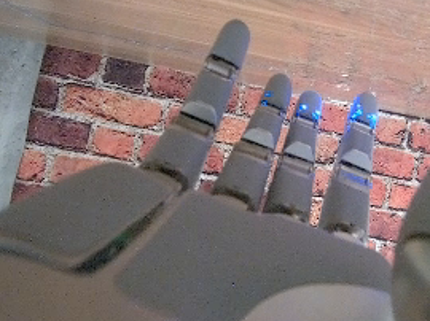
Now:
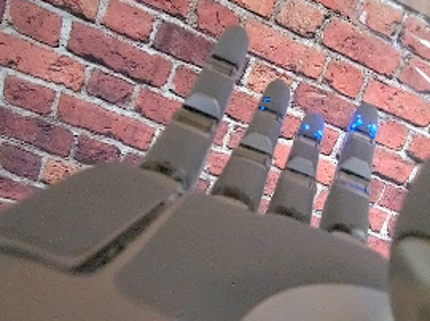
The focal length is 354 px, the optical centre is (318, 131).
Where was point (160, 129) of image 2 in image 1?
hidden
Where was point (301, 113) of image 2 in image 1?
hidden
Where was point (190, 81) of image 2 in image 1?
hidden
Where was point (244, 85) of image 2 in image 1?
hidden
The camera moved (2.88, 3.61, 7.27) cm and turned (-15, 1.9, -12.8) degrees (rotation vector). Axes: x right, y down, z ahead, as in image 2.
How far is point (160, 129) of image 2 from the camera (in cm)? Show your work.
Same point in image 1: hidden, so can't triangulate
Depth ≈ 75.5 cm
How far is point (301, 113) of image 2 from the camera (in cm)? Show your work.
Same point in image 1: hidden, so can't triangulate
Depth ≈ 77.8 cm
